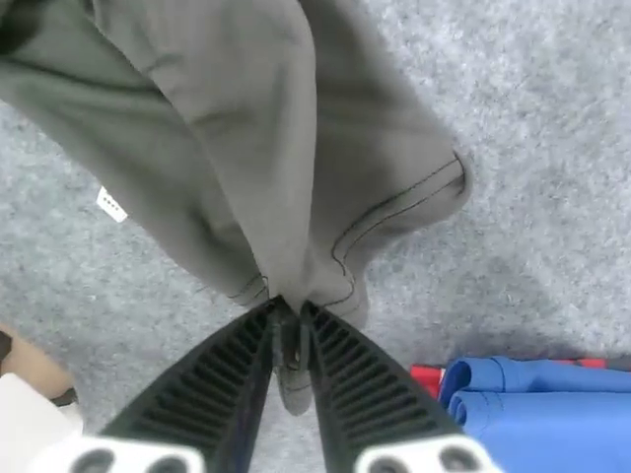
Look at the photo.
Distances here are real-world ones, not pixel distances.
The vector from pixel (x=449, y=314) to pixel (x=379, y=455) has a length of 17.1 centimeters.
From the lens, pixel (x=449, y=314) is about 23.7 centimeters away.
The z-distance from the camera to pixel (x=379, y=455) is 7.5 centimeters.
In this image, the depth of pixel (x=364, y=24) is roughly 17.9 centimeters.
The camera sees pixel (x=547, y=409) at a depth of 21.0 centimeters.
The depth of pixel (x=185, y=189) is 18.6 centimeters.
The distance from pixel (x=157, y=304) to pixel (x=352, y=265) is 9.8 centimeters.
